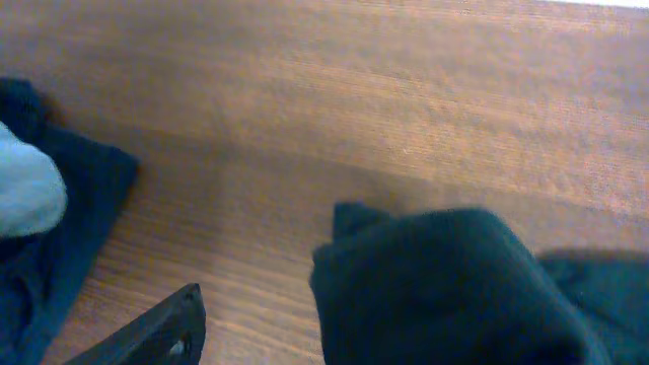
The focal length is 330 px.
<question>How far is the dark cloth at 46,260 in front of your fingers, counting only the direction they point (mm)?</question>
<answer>57</answer>
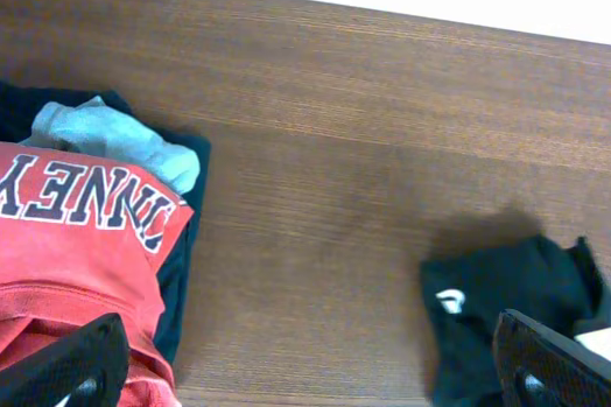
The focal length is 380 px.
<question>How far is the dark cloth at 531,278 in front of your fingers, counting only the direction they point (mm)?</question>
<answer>201</answer>
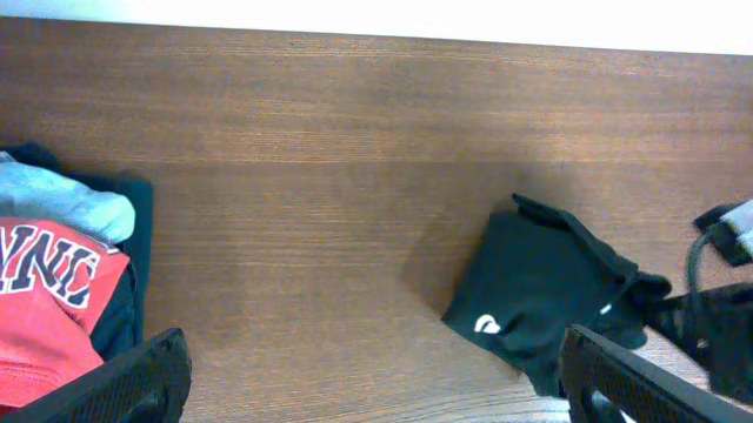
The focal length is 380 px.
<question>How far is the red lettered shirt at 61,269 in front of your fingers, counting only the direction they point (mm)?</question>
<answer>131</answer>
